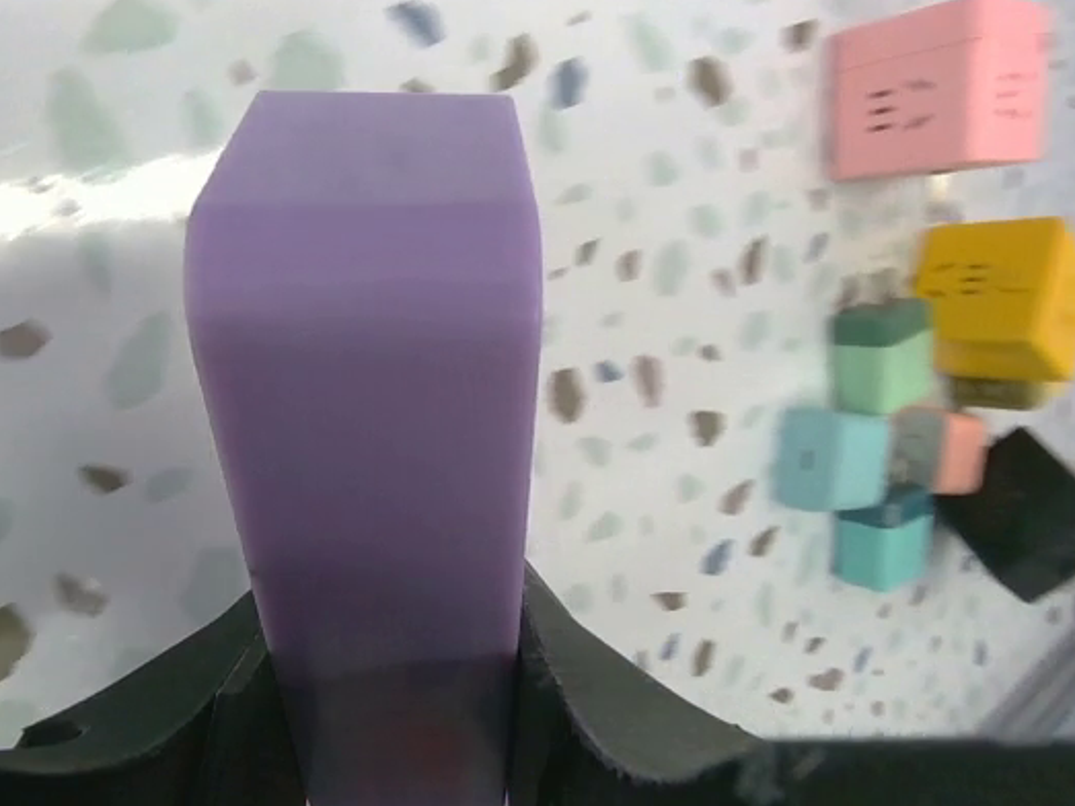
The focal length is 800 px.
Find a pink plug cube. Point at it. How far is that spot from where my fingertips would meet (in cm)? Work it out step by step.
Where the fingertips would meet: at (408, 569), depth ≈ 14.8 cm
Pink plug cube: at (940, 85), depth ≈ 29.7 cm
Ahead = object depth - fingertip depth = 29.7 - 14.8 = 14.9 cm
Right of the fingertips ≈ 19.1 cm
Down from the fingertips ≈ -15.6 cm
Distance = √(ahead² + right² + down²) = √(14.9² + 19.1² + (-15.6)²) = 28.8 cm
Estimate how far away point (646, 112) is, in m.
0.27
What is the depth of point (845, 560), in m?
0.38
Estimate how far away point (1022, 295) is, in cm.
35.3
